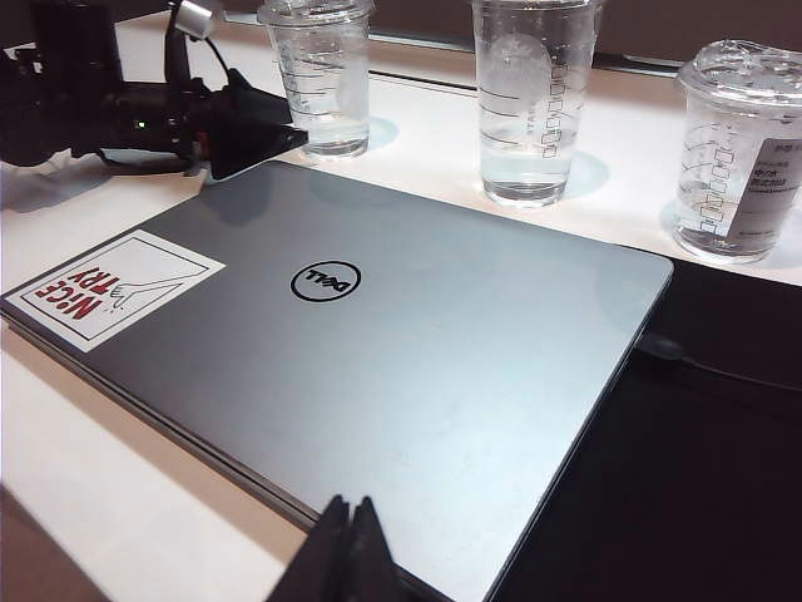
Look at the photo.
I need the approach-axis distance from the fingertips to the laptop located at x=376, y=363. Approx. 14.8 centimeters
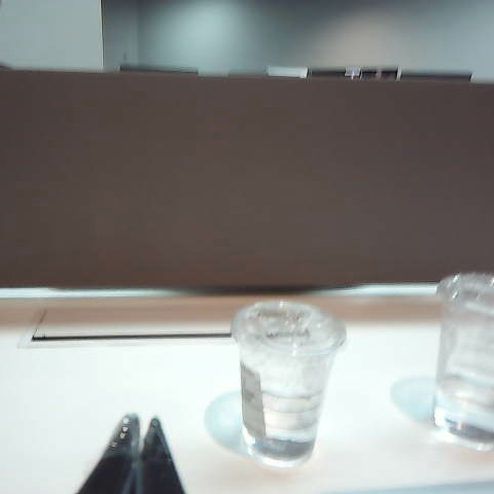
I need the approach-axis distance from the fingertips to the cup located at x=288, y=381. Approx. 21.8 centimeters
